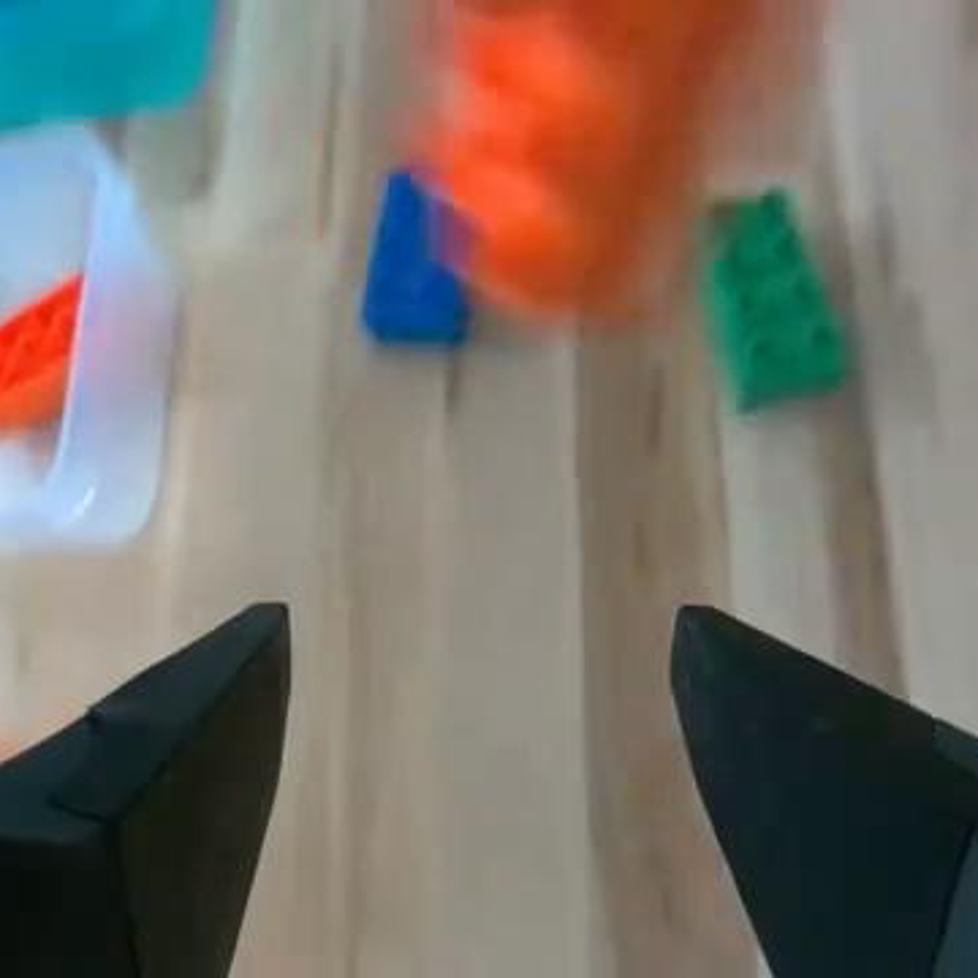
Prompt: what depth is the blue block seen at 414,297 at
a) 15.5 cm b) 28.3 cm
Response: b

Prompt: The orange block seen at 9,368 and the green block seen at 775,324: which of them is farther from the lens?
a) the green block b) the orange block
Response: b

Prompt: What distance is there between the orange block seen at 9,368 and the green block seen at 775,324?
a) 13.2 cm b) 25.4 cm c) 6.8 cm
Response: b

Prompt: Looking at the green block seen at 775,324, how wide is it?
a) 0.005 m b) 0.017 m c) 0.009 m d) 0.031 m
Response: d

